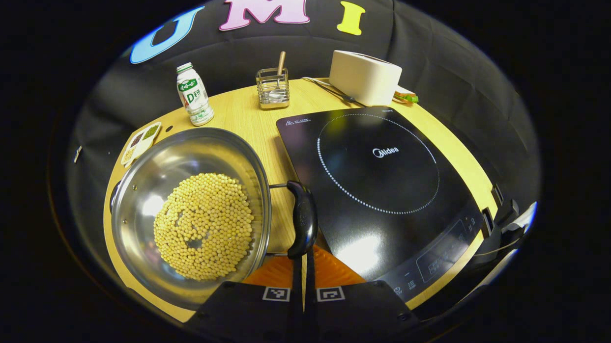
How far does the camera sit from the white toaster @ [365, 76] (cm)?
Answer: 29.7 cm.
Check: the point at [287, 192] nearer than 40 cm to camera? Yes or no?
Answer: Yes.
Assess if the point at [402, 258] is at a larger distance from the camera than the white plastic bottle @ [193, 94]. Yes or no?
Answer: No.
Find the distance between the point at [341, 228] and the camera. Answer in cm.
Answer: 13.9 cm.
How far from the camera would you say the point at [287, 242] is (cm)?
Answer: 17.4 cm.
Tell me how far into the scene the point at [296, 273] sits, measured from the camera. Answer in cm.
Answer: 8.4 cm.
